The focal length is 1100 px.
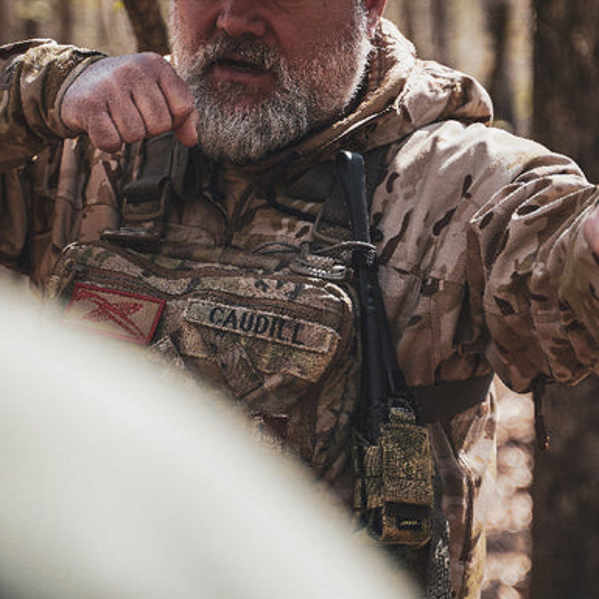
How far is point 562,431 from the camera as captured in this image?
4991 mm

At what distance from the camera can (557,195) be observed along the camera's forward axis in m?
2.20

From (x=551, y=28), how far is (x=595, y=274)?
3.11 m

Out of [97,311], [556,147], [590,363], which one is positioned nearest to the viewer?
[590,363]

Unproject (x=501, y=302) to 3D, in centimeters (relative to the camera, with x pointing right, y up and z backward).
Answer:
(41, -1, -225)

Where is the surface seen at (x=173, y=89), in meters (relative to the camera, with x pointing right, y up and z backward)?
(-0.26, 0.44, -2.28)

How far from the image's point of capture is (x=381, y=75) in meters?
2.75

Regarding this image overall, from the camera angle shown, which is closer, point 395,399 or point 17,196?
point 395,399

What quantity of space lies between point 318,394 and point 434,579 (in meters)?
0.46

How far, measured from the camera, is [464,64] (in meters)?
30.8

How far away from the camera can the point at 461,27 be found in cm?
3576

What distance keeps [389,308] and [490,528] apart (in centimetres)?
550

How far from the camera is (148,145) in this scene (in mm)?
2714

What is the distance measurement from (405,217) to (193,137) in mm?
509

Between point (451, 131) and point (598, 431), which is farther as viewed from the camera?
point (598, 431)

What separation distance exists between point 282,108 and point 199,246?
382 mm

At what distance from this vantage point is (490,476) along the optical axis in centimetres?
269

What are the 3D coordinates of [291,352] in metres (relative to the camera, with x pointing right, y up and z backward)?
(-0.02, -0.11, -2.36)

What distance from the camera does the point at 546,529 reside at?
505 cm

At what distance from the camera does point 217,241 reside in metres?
2.58

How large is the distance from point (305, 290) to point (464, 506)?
62 centimetres

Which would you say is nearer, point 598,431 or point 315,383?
point 315,383

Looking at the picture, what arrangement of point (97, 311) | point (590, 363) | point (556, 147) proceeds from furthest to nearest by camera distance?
point (556, 147)
point (97, 311)
point (590, 363)
